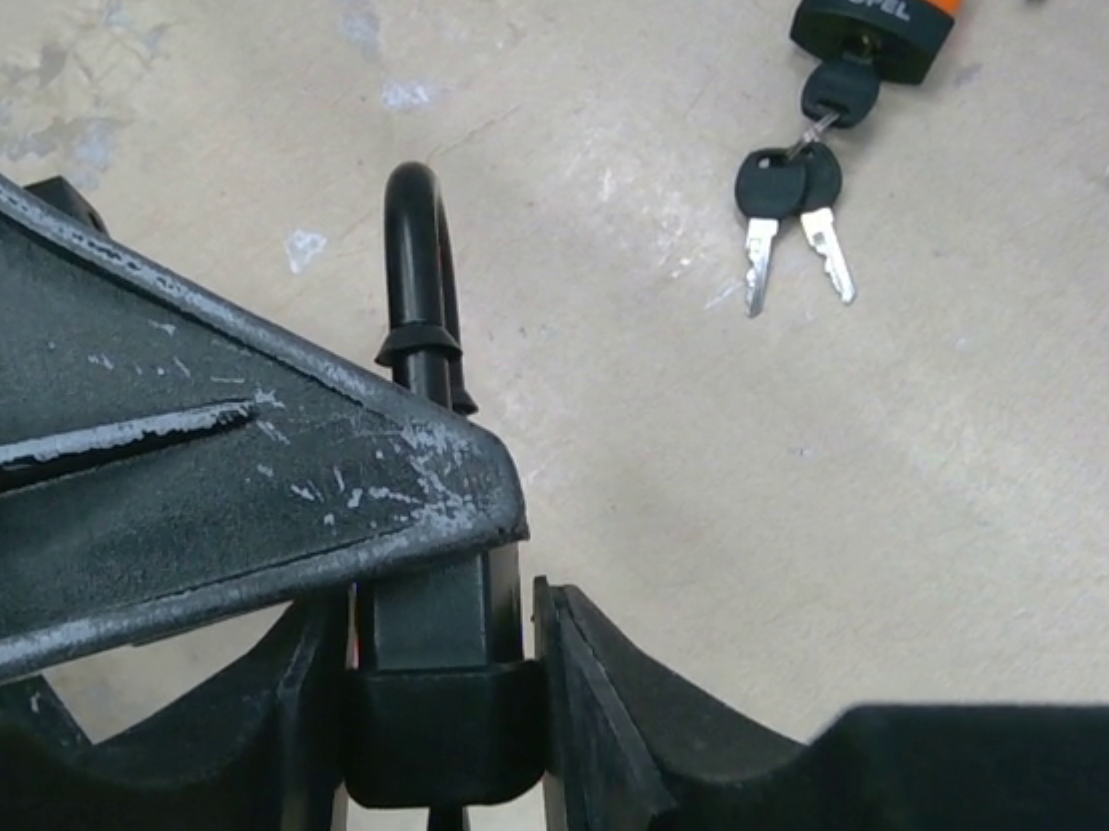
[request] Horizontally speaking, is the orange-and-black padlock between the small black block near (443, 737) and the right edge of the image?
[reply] yes
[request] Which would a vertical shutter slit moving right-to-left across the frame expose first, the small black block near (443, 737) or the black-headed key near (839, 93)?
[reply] the black-headed key
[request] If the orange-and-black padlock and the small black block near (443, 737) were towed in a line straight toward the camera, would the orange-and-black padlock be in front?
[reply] no
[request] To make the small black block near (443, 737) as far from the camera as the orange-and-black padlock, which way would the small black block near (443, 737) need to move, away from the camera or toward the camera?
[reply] away from the camera
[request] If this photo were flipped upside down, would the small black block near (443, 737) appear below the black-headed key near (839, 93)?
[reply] no
